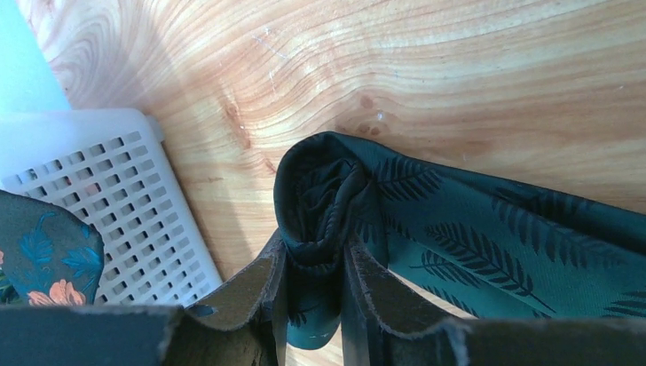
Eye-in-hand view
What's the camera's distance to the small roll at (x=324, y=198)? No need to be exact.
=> 0.14 meters
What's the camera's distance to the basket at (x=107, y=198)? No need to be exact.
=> 0.24 meters
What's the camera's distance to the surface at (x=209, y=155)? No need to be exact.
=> 0.25 meters
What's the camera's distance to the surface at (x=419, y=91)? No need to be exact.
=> 0.13 meters
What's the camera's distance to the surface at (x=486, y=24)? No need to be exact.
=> 0.10 meters
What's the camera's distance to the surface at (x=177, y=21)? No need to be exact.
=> 0.21 meters
